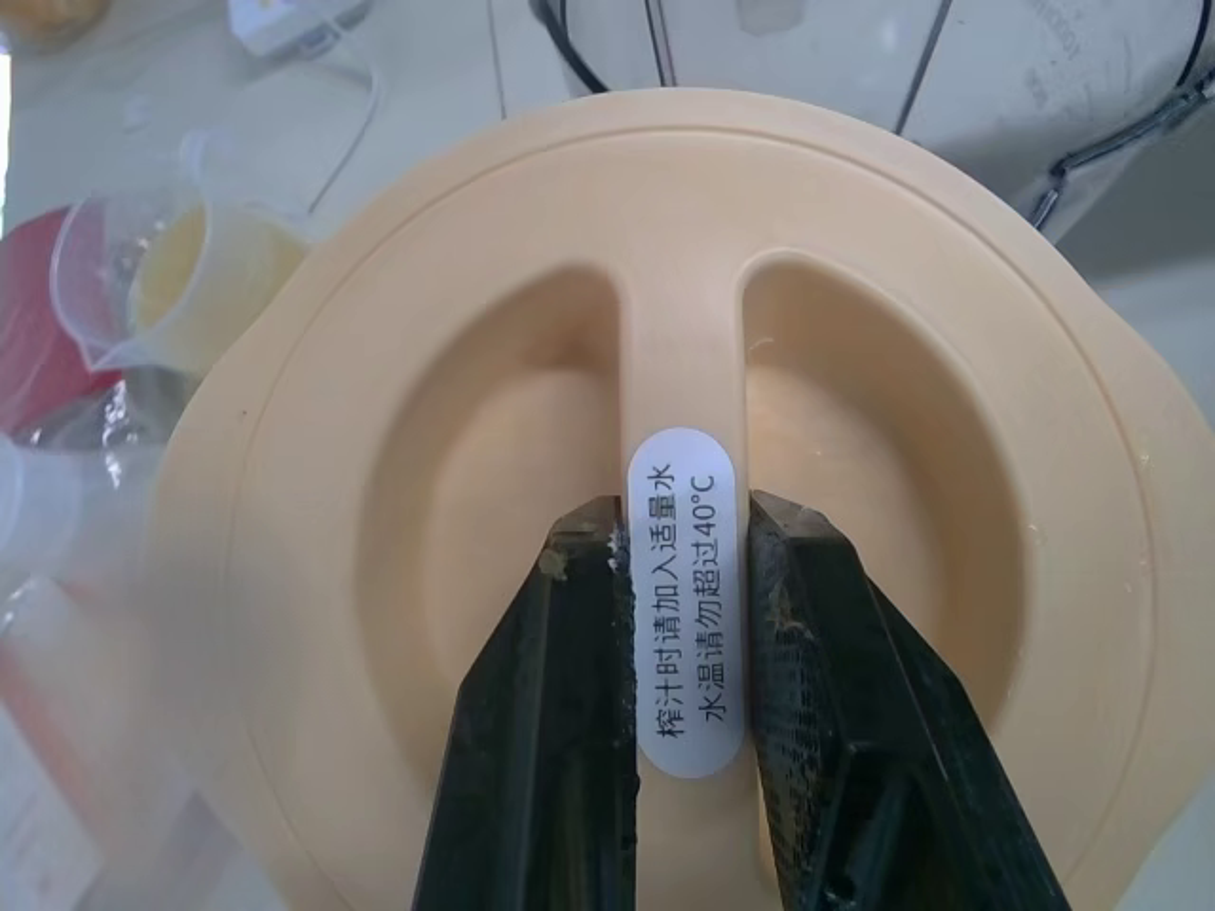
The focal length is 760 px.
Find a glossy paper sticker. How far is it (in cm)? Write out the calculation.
Pixel: (688, 598)
Edge pixels: (679, 427), (696, 776)
Size in pixels = √((696 - 679)² + (776 - 427)²) = 349 px
Actual size ≈ 4.2 cm
Distance from the camera = focal length · actual size / size in pixels = 760 · 4.2 / 349 = 9.1 cm
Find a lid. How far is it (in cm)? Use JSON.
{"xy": [473, 437], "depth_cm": 11.8}
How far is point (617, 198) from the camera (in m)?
0.107
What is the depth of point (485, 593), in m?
0.115
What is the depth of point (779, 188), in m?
0.107
